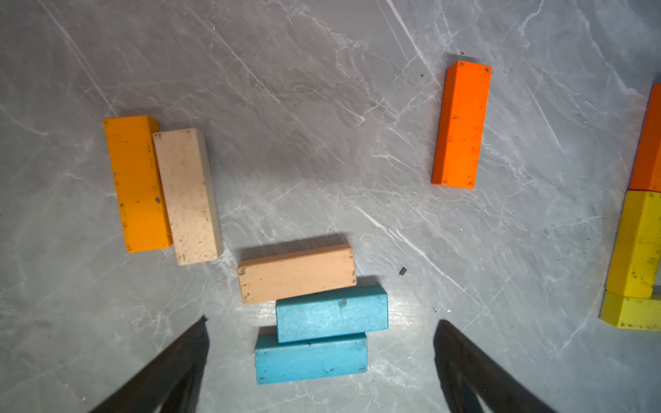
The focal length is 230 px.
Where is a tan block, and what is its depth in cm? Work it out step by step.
Pixel: (296, 274)
Edges: (240, 284), (354, 264)
Size in the image = √((354 - 240)² + (284 - 264)²) = 116 px
Actual size ≈ 8.8 cm
Distance = focal length × actual size / size in the image = 230 × 8.8 / 116 = 17.4 cm
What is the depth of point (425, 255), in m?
0.20
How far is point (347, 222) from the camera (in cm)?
19.2
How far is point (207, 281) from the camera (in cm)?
18.5
